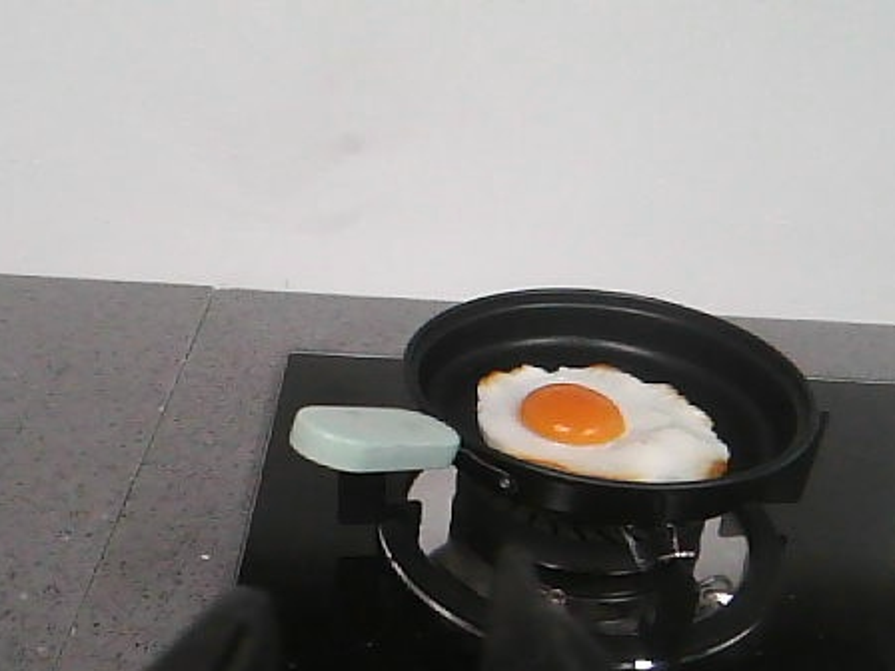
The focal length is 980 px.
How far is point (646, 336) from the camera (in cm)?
46.9
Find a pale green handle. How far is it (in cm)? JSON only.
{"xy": [342, 438], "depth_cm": 29.2}
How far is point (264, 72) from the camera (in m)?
0.60
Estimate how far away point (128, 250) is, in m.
0.67
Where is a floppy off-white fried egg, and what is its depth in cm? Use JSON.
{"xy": [590, 420], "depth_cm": 39.2}
